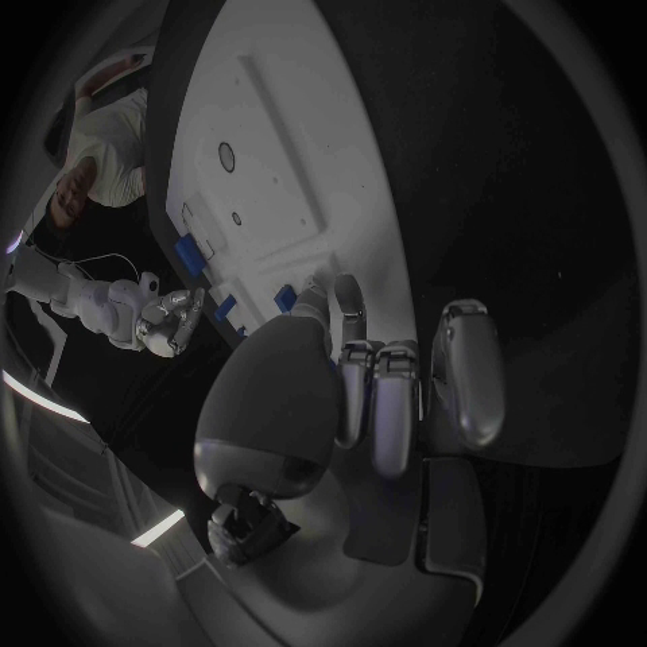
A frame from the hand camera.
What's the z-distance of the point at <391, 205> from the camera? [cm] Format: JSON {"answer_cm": 9.2}
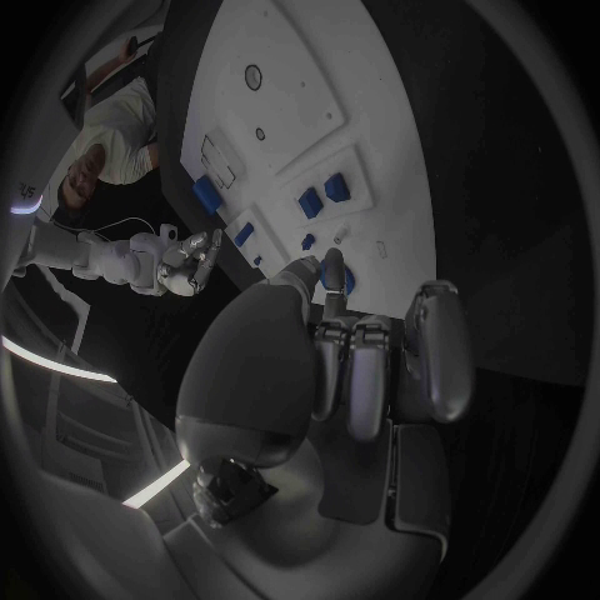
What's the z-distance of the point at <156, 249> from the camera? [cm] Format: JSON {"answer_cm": 24.1}
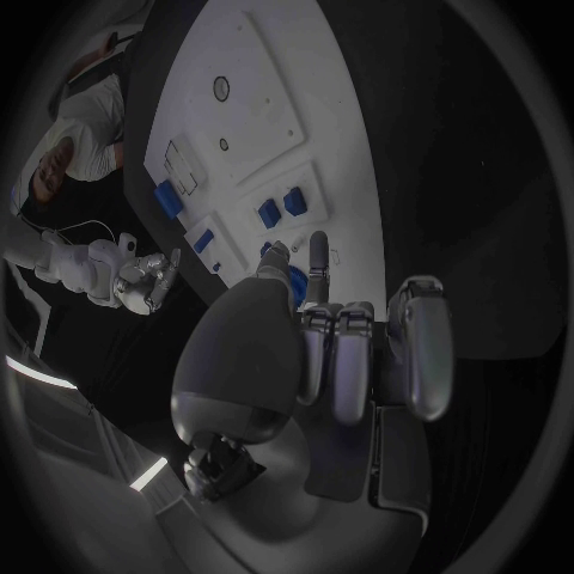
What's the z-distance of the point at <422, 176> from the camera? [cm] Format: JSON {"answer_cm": 9.9}
